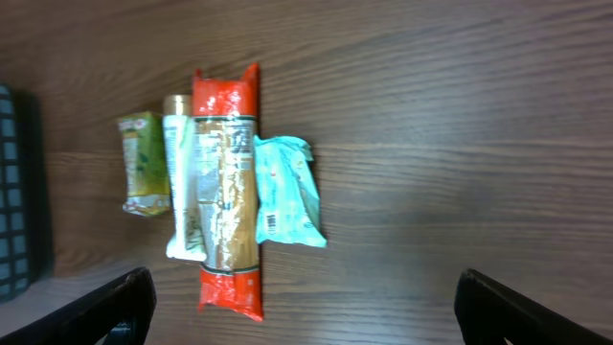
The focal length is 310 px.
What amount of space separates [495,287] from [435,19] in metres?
0.320

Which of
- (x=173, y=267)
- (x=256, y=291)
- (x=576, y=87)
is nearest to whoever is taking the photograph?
(x=576, y=87)

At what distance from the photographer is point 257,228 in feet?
1.228

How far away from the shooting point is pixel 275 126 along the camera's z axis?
384 mm

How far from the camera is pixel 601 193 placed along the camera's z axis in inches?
10.98

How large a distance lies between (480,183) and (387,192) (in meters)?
0.092

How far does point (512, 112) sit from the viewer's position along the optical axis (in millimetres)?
301

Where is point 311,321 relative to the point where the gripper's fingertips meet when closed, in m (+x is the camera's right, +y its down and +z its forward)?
(0.010, 0.146, 0.278)

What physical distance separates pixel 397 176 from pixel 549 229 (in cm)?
14.7

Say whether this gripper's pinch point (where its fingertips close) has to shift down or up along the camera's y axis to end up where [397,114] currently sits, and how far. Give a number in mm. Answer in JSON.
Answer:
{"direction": "up", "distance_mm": 96}

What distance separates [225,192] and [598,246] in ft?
1.220

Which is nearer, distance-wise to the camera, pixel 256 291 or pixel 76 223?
pixel 256 291

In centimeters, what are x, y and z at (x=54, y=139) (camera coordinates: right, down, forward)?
(-42.3, -5.4, 52.1)

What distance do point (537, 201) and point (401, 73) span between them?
18.4 cm

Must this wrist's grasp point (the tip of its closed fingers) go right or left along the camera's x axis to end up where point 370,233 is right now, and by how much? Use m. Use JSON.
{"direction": "right", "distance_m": 0.075}

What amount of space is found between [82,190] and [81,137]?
85mm

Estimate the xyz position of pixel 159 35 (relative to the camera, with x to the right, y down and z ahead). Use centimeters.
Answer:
(-20.7, -19.4, 44.2)

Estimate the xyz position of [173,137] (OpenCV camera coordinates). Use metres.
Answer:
(-0.158, -0.041, 0.376)

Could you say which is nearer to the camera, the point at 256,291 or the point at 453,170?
the point at 453,170

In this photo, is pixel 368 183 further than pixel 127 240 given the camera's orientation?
No

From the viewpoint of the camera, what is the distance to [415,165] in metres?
0.331

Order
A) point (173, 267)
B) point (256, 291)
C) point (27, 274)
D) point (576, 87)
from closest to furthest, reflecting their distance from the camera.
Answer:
point (576, 87) < point (256, 291) < point (173, 267) < point (27, 274)

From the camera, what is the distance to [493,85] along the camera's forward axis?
1.002 ft

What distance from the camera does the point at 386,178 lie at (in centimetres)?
34.1

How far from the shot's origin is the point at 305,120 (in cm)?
37.1

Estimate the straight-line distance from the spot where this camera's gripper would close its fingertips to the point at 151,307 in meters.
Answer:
0.048

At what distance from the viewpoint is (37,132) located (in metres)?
0.532
